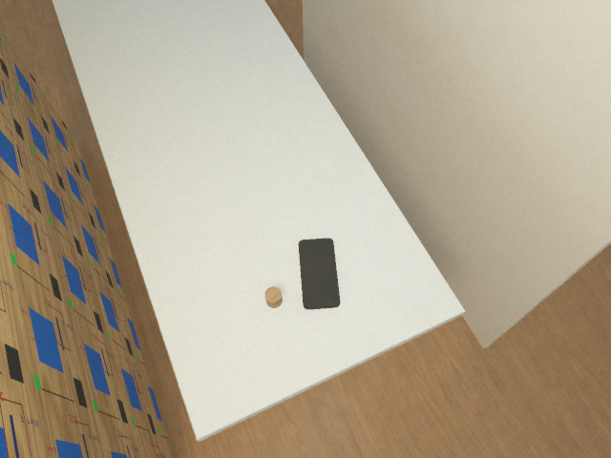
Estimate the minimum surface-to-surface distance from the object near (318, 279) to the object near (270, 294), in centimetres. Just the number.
3.9
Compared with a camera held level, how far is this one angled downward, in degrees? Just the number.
62
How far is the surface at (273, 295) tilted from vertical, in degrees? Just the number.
89
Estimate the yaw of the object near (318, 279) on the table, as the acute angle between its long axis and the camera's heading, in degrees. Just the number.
3
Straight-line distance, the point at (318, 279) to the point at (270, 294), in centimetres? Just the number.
10.1
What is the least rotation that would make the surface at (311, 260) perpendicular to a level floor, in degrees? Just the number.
90
